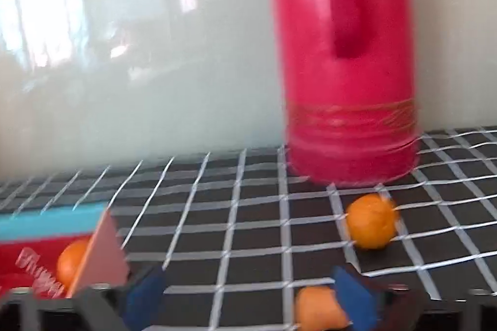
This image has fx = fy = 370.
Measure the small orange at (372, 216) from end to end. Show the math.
Actual size ≈ 3.9 cm
Opposite edges: (372, 194), (372, 249)
Apparent size = 249 − 194 = 55 px
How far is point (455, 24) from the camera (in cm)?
39.8
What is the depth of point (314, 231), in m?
0.284
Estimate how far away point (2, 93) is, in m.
0.462
